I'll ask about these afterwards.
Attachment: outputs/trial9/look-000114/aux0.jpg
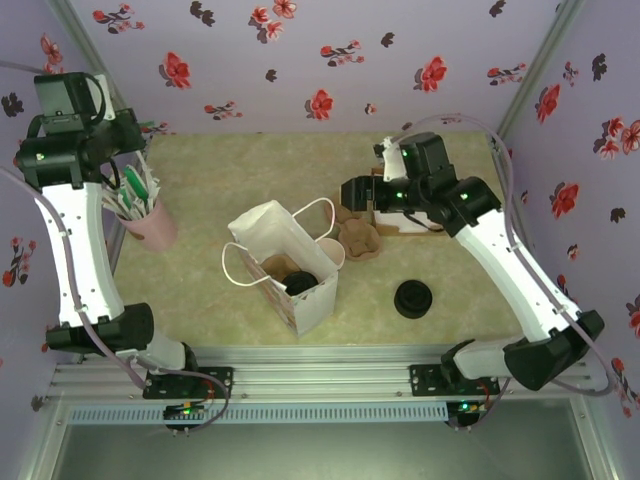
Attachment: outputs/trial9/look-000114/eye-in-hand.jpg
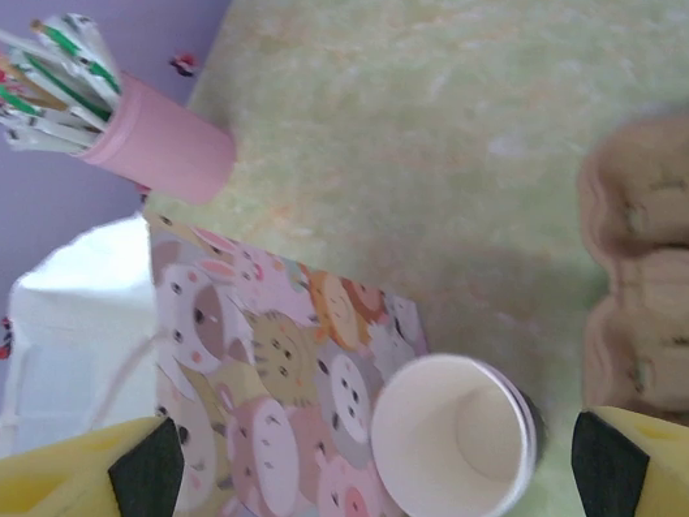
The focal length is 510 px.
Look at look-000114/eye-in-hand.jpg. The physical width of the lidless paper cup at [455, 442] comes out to 0.089 m.
